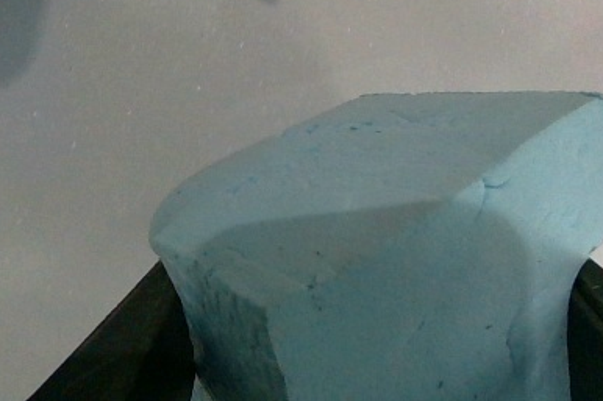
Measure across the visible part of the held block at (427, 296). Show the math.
Physical size ≈ 5.2 cm
Endpoints: (178, 296), (569, 296)
Size in pixels = 569 - 178 = 391 px
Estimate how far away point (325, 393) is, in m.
0.07
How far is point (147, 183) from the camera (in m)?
0.15
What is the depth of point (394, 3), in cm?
14.2
